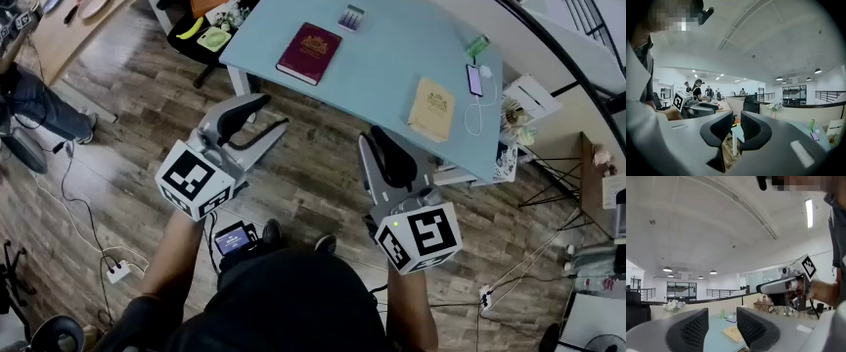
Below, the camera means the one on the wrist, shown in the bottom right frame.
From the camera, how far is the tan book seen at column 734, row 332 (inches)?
~21.0 inches
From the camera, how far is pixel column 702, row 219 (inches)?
~89.0 inches
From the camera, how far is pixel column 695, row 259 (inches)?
~185.8 inches
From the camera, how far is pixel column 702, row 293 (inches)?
~226.8 inches
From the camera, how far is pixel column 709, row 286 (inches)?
~242.8 inches
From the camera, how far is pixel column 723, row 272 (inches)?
~213.3 inches
